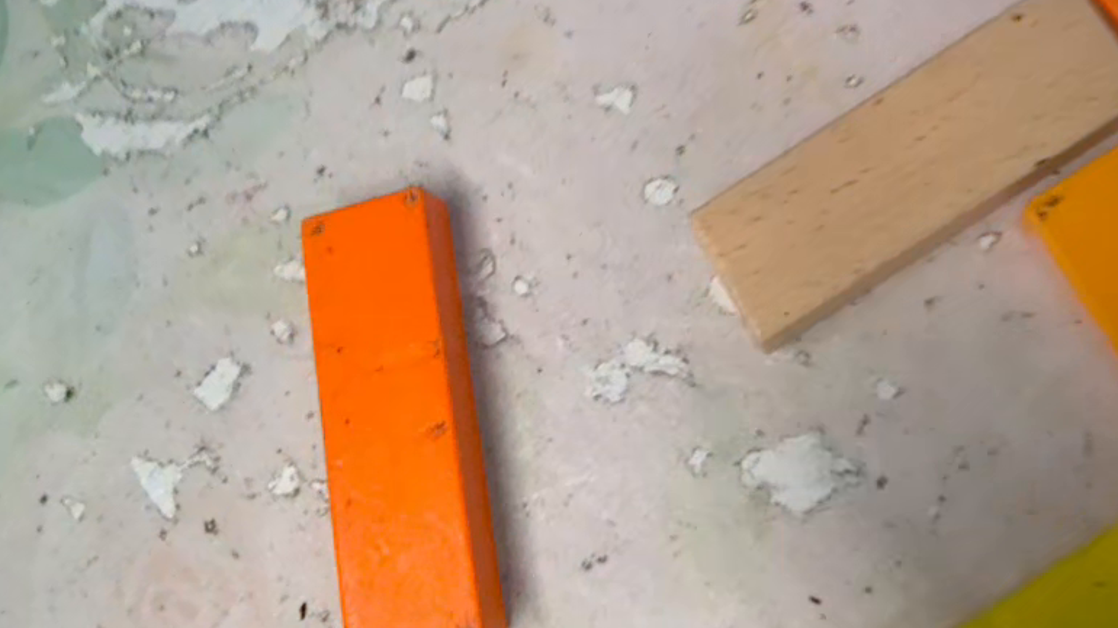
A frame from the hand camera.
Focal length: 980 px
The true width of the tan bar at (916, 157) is 1.2 in.
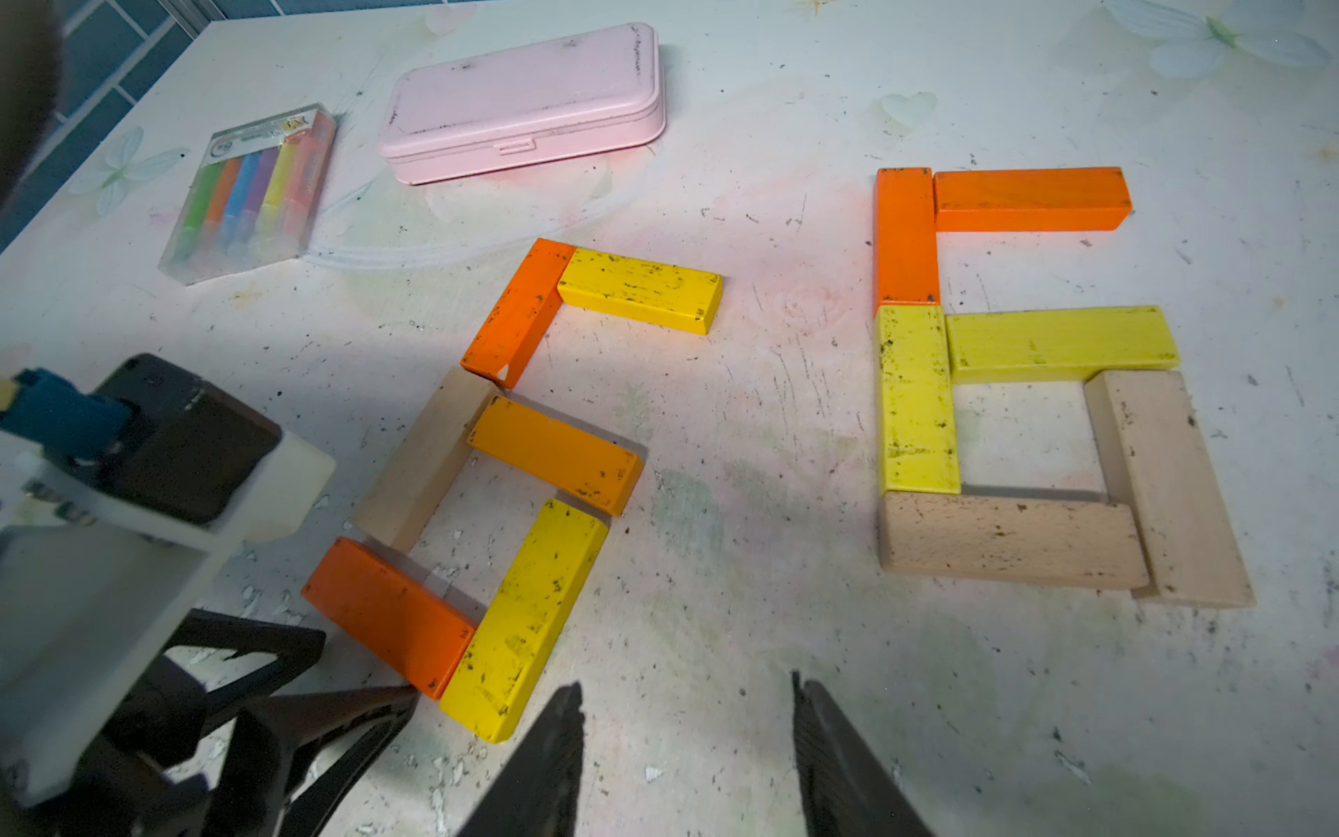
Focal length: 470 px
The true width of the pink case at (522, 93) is 3.4 in.
